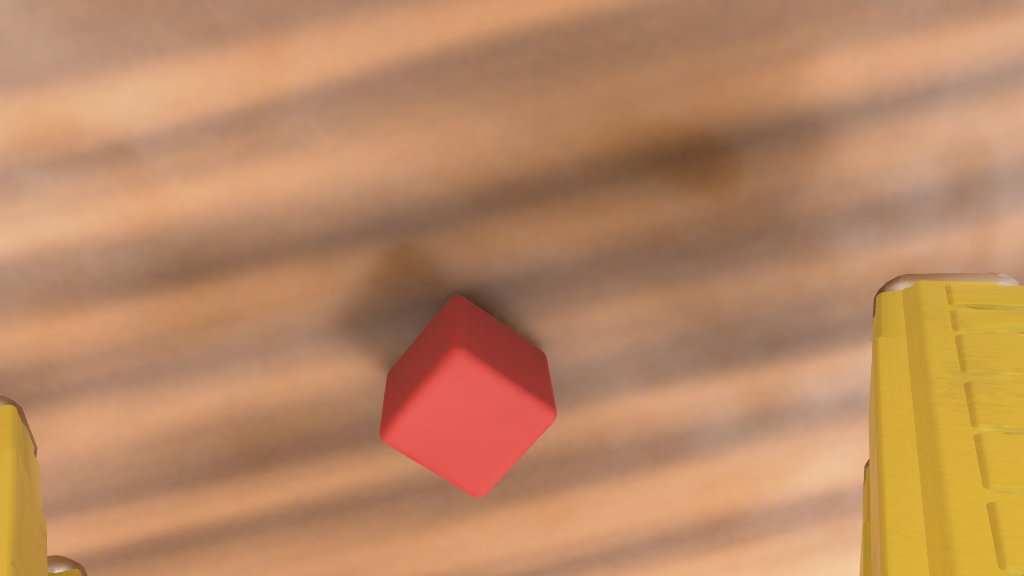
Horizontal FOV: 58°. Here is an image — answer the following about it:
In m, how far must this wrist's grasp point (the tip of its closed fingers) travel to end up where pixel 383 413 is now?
0.019

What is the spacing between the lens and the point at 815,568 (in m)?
0.196

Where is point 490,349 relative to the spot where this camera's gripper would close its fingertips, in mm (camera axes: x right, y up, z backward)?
(4, 16, -8)

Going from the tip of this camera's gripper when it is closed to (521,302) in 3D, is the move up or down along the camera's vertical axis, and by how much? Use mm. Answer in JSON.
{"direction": "up", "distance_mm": 23}

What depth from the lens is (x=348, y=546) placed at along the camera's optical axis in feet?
0.613

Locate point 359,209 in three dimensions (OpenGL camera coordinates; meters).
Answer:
(-0.026, 0.013, -0.157)

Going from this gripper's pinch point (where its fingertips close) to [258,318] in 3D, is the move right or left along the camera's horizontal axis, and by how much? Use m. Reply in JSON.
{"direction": "left", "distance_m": 0.038}

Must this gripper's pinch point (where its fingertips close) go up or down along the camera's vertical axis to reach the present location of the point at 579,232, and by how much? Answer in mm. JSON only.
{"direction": "up", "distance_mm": 35}

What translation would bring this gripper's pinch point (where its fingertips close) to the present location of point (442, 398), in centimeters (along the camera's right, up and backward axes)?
(-0.4, 0.8, -0.4)

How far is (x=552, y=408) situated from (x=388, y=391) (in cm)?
3.0

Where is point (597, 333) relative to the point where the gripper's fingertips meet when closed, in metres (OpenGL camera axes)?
(0.023, 0.017, -0.025)

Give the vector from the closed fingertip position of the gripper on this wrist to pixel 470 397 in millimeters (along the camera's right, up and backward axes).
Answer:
(0, 8, -4)

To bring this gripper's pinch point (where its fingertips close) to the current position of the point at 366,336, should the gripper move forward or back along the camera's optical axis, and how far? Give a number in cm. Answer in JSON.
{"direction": "forward", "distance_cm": 2.3}

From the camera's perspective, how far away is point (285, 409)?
0.173m

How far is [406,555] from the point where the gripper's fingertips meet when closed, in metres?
0.055

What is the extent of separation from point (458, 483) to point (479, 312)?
0.097 ft

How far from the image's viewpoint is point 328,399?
17.2cm

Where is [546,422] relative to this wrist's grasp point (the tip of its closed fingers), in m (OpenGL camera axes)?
(0.013, 0.004, -0.007)

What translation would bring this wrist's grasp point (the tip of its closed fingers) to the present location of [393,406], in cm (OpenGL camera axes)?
(-1.2, 0.6, -0.8)

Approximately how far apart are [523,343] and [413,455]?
0.093ft
